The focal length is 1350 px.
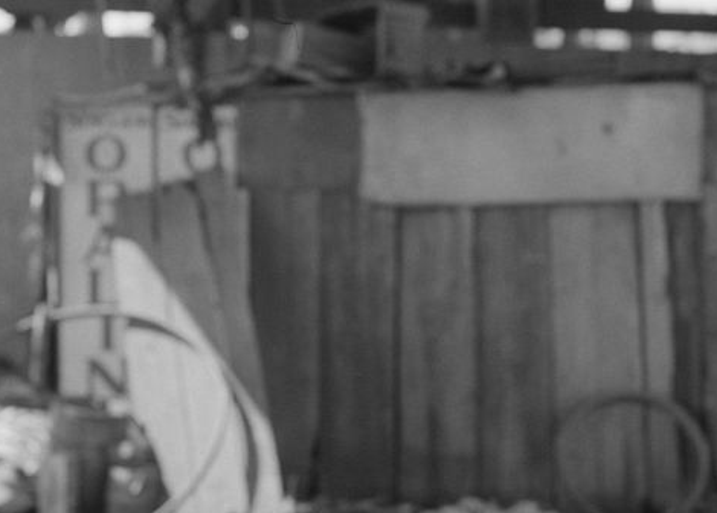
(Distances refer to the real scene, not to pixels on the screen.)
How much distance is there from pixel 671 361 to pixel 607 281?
54cm

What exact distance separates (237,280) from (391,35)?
63.4 inches

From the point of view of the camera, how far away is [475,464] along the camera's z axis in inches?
292

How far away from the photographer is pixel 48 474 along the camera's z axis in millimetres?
6995

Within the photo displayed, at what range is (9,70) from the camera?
32.7 ft

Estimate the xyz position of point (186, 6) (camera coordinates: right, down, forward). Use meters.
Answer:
(-1.00, -1.45, 7.81)

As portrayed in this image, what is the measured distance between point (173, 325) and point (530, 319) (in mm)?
1914

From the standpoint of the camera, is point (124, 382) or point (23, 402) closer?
point (124, 382)

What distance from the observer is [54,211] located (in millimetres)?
7868

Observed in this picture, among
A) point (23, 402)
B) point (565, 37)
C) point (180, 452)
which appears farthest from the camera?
point (565, 37)

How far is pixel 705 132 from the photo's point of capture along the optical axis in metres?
7.17

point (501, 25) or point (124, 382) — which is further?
point (501, 25)

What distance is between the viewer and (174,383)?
7167 millimetres

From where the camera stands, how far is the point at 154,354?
7271mm

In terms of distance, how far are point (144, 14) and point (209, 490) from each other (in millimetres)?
5815

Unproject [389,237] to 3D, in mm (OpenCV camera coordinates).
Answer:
(172, -106, 7406)

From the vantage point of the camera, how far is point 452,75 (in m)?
7.24

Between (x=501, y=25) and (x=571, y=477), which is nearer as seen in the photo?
(x=571, y=477)

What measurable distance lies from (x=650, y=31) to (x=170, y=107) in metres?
4.52

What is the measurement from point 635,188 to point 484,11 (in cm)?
304

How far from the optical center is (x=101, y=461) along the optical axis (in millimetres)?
7084

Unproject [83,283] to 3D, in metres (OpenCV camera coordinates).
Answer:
(-1.59, 0.15, 7.85)

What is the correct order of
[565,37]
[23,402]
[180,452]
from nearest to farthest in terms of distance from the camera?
[180,452] < [23,402] < [565,37]
